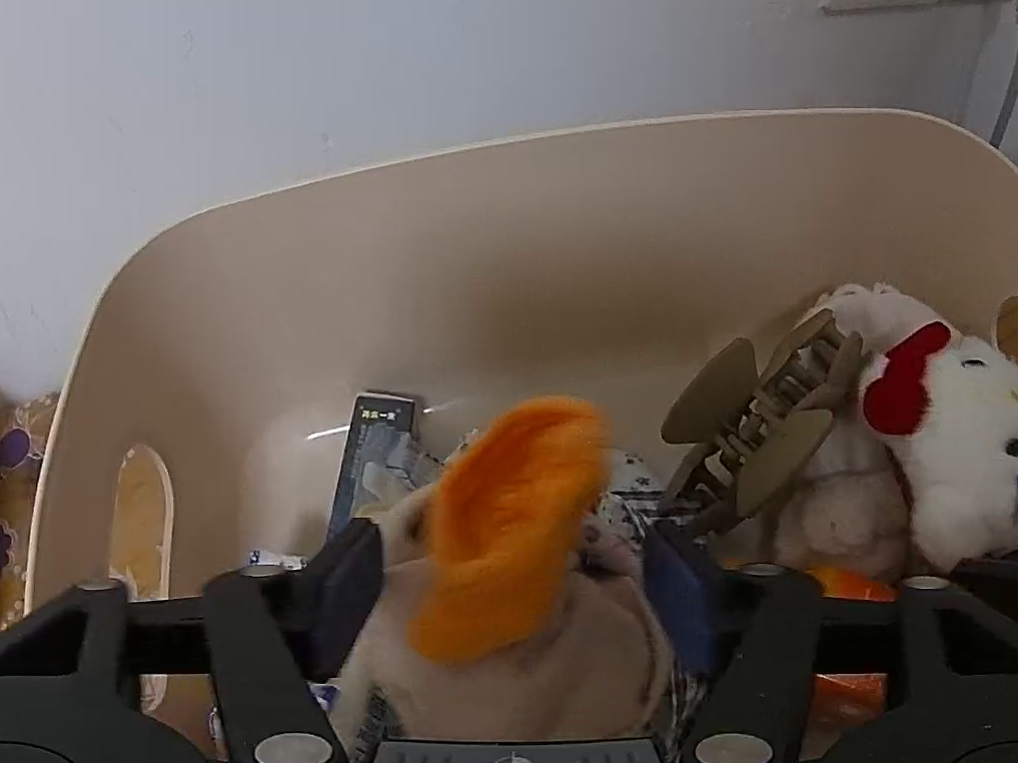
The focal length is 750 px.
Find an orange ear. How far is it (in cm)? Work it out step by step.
Location: (507, 512)
Edges: (432, 499), (568, 556)
Apparent size = sqrt((568 - 432)^2 + (556 - 499)^2) = 147 px
True size ≈ 2.8 cm
Depth = focal length * true size / apparent size = 750 * 2.8 / 147 = 14.3 cm
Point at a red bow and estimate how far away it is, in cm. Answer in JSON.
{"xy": [897, 399], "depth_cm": 19.1}
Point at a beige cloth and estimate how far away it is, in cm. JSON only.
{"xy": [586, 679], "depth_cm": 15.4}
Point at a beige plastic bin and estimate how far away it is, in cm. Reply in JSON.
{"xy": [592, 262], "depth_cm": 25.6}
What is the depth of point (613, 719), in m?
0.153
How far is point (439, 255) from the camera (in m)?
0.244
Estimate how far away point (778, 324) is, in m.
0.292
